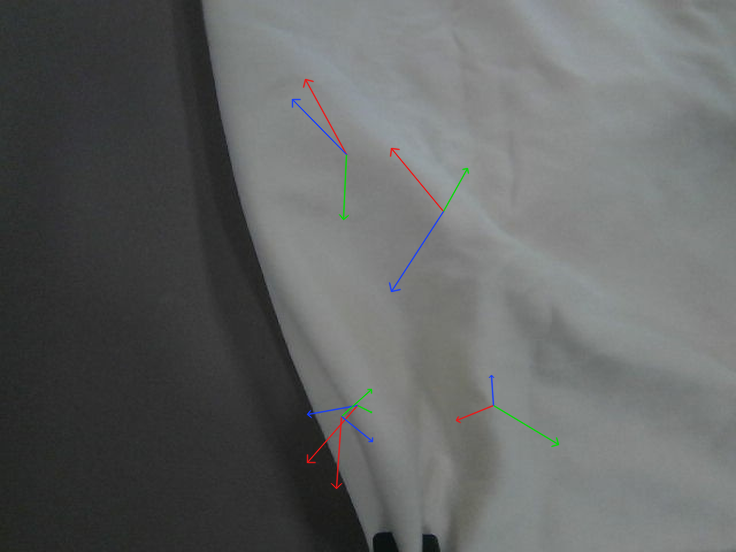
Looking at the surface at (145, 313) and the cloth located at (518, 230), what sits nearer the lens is the surface at (145, 313).
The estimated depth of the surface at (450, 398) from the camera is 157 mm.
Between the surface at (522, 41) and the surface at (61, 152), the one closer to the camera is the surface at (61, 152).
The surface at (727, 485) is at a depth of 177 mm.
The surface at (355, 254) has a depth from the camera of 168 mm.
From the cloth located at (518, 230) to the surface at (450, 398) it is 62 mm.
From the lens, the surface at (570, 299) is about 174 mm away.
